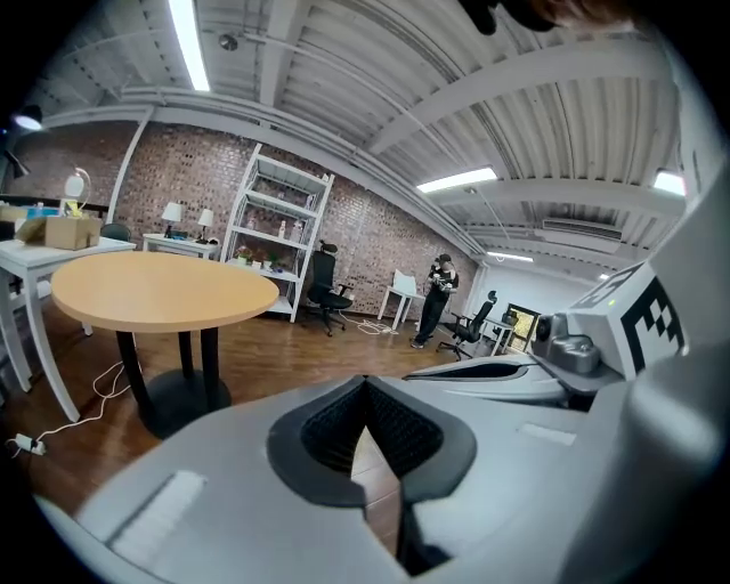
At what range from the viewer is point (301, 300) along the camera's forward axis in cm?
281.2

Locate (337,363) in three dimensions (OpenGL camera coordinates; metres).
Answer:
(-0.300, -0.731, -1.613)

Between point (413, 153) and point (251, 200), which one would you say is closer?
point (251, 200)

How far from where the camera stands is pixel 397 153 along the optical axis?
2.434 metres

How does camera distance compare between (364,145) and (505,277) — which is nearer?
(364,145)

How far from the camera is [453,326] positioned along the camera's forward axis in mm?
2688

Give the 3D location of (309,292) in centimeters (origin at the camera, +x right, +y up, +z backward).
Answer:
(-78.0, -3.7, -225.7)

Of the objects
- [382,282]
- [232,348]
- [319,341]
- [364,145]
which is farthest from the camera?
[382,282]

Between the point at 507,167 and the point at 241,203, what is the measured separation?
12.558ft

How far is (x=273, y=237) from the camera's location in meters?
1.797

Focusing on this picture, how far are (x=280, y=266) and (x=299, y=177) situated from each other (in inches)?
52.65

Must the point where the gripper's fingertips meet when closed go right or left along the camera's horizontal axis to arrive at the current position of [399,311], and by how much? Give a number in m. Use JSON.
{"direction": "right", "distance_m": 0.614}

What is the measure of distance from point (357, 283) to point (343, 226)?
108.2cm

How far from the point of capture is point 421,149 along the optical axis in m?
2.174

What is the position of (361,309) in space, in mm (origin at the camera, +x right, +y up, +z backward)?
(-127, -403, -3454)

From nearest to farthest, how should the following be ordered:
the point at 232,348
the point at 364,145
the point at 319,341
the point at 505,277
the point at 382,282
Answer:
1. the point at 232,348
2. the point at 319,341
3. the point at 364,145
4. the point at 382,282
5. the point at 505,277

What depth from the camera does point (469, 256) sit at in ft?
16.310

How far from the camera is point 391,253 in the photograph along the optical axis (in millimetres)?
3494

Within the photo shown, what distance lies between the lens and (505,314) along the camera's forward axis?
433.4 centimetres

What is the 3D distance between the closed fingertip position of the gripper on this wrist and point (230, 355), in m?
1.601

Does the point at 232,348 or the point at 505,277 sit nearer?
the point at 232,348

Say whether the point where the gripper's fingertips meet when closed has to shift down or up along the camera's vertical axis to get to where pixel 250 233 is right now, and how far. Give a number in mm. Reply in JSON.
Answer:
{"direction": "up", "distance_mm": 689}

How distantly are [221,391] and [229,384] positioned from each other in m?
0.082

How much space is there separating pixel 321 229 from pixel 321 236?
0.113 meters

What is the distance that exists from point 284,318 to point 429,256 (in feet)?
11.426

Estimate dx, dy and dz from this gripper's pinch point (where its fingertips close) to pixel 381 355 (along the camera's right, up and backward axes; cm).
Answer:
(17.1, -77.3, -196.7)

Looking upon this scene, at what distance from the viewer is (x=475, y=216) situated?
3.570 metres
